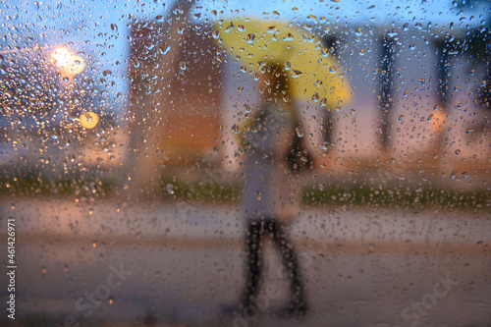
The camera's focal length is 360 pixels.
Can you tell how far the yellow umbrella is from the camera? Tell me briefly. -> Approximately 2.33 metres.
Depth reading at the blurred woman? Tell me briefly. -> I'd estimate 2.30 metres.
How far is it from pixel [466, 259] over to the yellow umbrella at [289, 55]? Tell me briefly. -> Estimated: 1.75 metres.
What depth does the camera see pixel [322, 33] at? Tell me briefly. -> That's 2.31 metres.
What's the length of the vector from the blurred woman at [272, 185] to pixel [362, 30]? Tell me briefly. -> It comes to 1.15 metres.
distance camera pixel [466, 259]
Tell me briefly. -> It's 2.30 metres away.
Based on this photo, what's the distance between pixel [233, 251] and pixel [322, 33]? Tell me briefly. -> About 1.53 metres apart.
